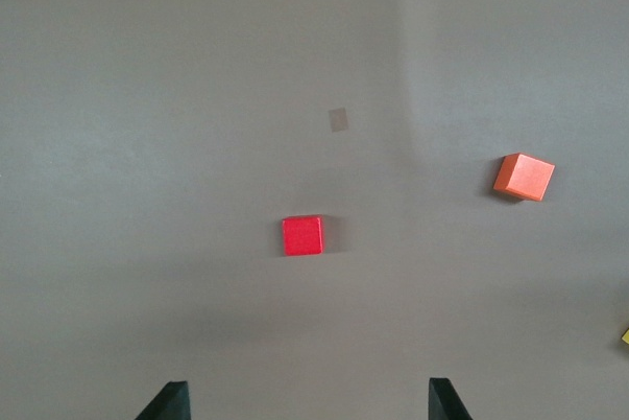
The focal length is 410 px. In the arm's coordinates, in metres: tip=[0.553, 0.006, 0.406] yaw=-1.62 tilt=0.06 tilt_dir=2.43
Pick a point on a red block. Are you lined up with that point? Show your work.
Red block: at (301, 235)
Going straight down, the gripper lands at: (340, 239)
Error right in the image ≈ -0.050 m
Error up in the image ≈ 0.012 m
Image right, in the arm's axes = (cos(yaw), sin(yaw)) = (cos(-1.62), sin(-1.62)) = (-0.049, -0.999)
Image up, in the arm's axes = (-sin(yaw), cos(yaw)) = (0.999, -0.049)
Move = error right × image right + error up × image up = -0.050 × (-0.049, -0.999) + 0.012 × (0.999, -0.049) = (0.014, 0.049) m
Goal = tip + move = (0.553, 0.006) + (0.014, 0.049) = (0.567, 0.055) m
Length of the move = √(0.014² + 0.049²) = 0.051 m
Lined up (within 0.02 m)? 0.051 ≥ 0.02, so no
